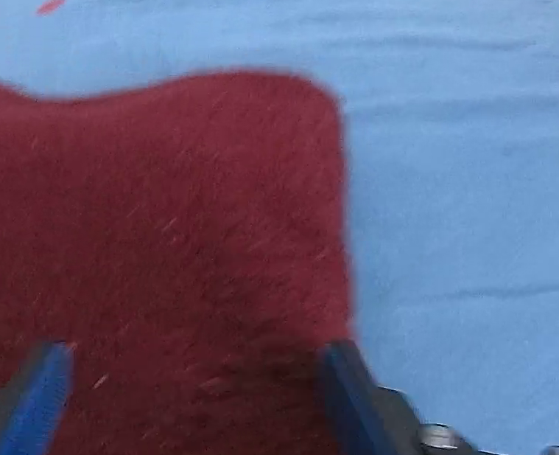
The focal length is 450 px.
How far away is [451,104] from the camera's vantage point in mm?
262

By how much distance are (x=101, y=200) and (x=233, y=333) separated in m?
0.08

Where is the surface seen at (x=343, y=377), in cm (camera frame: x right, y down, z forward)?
(1.5, 3.4, 10.0)

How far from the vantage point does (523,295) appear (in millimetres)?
184

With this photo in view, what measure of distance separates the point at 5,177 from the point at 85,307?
0.09 metres

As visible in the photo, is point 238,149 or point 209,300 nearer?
point 209,300

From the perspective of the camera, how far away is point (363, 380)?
98 mm

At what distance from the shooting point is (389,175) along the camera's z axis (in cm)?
23.4

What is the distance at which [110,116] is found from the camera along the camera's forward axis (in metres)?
0.20

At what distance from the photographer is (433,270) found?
19.8 centimetres

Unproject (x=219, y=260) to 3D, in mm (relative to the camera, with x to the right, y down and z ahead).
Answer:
(-21, 11, 154)

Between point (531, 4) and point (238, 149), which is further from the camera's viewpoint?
point (531, 4)

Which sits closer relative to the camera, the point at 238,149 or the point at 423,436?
the point at 423,436

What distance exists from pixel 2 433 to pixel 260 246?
105 millimetres

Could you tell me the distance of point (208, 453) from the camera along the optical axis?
0.12m

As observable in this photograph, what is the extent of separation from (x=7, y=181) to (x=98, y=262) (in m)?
0.07

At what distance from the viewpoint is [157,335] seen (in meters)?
0.14

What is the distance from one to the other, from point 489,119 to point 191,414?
23.3 centimetres

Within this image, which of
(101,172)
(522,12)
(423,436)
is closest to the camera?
(423,436)

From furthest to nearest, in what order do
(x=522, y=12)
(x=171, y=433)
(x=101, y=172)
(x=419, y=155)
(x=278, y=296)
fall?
(x=522, y=12) > (x=419, y=155) > (x=101, y=172) > (x=278, y=296) > (x=171, y=433)

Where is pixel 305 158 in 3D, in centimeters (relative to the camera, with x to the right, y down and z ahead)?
(1.1, -2.9, 18.8)

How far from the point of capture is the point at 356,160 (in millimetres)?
242

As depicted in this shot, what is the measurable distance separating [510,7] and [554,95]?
0.13m
